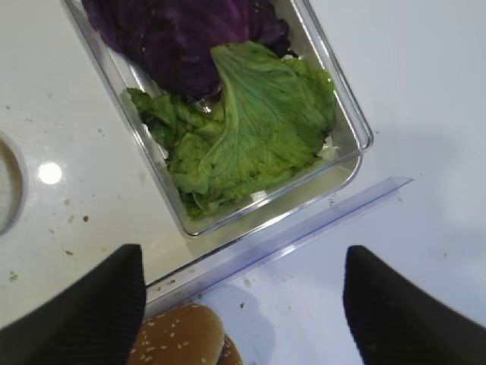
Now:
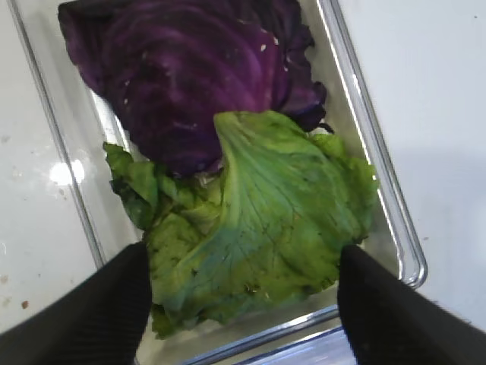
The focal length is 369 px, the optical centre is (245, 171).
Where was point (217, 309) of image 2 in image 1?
[233, 192]
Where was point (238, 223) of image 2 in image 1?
[238, 128]
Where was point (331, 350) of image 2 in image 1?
[318, 223]
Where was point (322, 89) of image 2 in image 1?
[285, 24]
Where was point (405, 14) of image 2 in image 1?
out of view
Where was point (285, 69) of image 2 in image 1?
[256, 11]
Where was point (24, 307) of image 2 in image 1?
[85, 220]
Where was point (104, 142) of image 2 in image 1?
[127, 88]
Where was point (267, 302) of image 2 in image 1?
[267, 181]
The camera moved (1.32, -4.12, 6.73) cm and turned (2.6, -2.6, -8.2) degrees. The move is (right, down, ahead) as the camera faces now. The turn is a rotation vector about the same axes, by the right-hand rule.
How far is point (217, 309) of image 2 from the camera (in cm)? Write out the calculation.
Same point in image 1: (233, 192)
Lens distortion: small
With the camera's turn undone = (233, 192) rotated by (-2.6, 2.6, 8.2) degrees = (246, 208)
Shift in y = 208 − 309 = -101 px
Pixels from centre = 208 − 171 = 37 px
Depth = (focal length × move down − pixels from centre × move ahead) / shift = (369 × (-4.12) − 37 × 6.73) / (-101) = (-1520.28 − 249.01) / (-101) = -1769.29 / (-101) = 17.5 cm
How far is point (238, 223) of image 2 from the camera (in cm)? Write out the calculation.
Same point in image 1: (238, 128)
Lens distortion: small
With the camera's turn undone = (238, 128) rotated by (-2.6, 2.6, 8.2) degrees = (260, 145)
Shift in y = 145 − 223 = -78 px
Pixels from centre = 145 − 171 = -26 px
Depth = (focal length × move down − pixels from centre × move ahead) / shift = (369 × (-4.12) − (-26) × 6.73) / (-78) = (-1520.28 − (-174.98)) / (-78) = -1345.3 / (-78) = 17.2 cm
